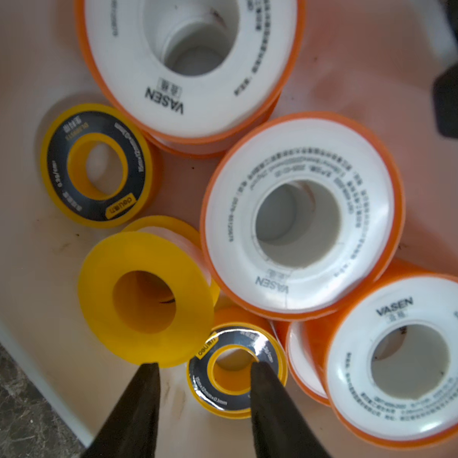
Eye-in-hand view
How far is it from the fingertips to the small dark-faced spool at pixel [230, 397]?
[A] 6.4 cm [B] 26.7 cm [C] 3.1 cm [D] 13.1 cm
A
